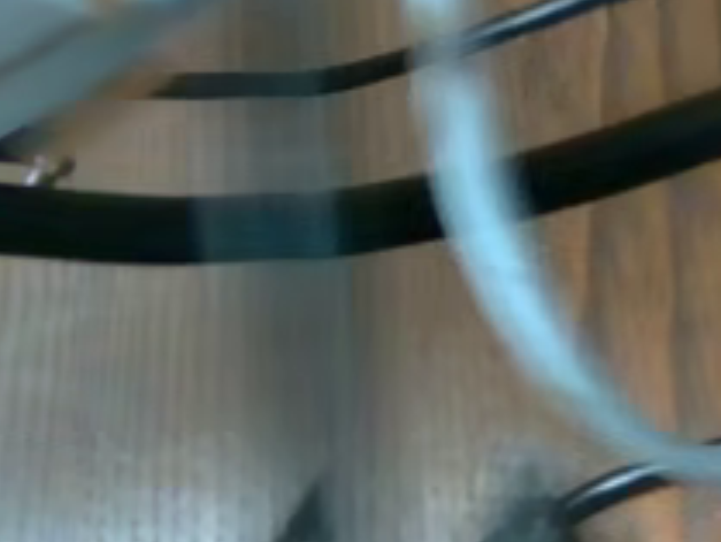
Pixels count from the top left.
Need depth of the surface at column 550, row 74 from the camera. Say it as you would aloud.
Ten inches.
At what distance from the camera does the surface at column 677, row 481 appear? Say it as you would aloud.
Nine inches.
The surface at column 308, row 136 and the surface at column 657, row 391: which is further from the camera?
The surface at column 308, row 136.
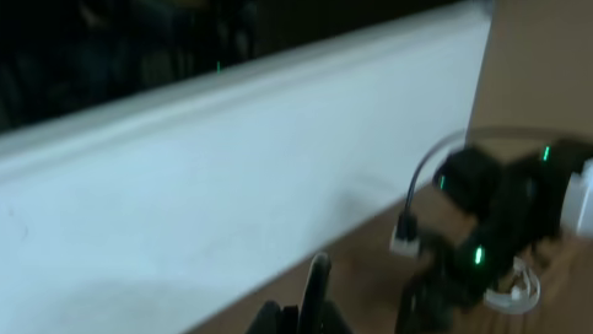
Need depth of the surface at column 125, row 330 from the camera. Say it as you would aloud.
Twenty-two inches.
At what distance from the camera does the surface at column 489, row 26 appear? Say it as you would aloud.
Thirty-three inches.
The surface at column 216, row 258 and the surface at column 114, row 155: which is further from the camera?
The surface at column 216, row 258.
